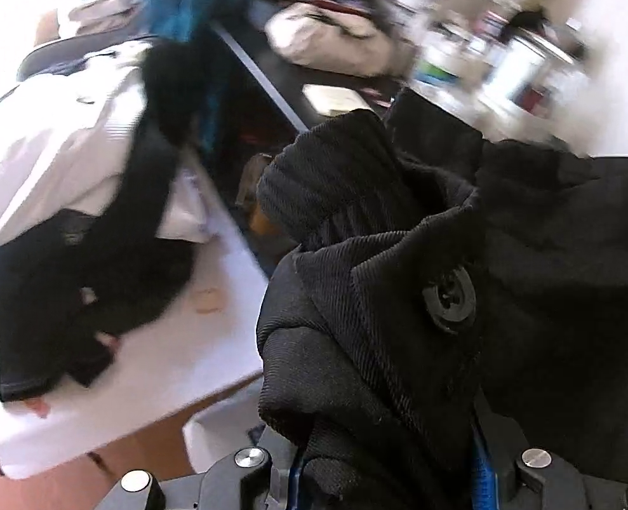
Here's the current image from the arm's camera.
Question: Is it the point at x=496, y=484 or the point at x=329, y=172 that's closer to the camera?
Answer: the point at x=496, y=484

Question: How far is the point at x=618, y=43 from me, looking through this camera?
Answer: about 581 mm

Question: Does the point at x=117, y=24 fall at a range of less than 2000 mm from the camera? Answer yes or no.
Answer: yes

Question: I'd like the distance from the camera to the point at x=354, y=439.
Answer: about 90 mm

